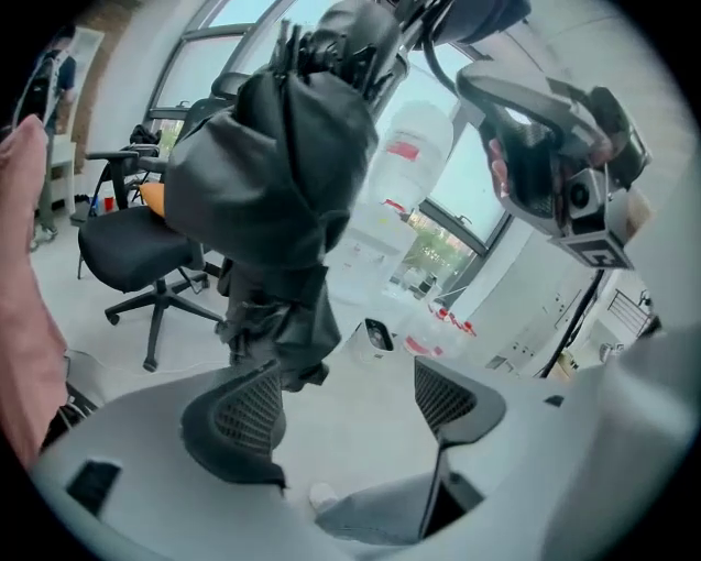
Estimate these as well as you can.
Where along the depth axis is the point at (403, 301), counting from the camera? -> Approx. 117.4 centimeters.
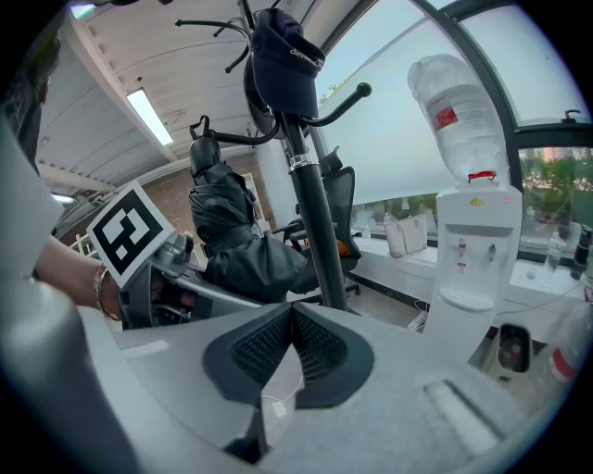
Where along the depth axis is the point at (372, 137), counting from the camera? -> Approx. 104.3 centimeters.
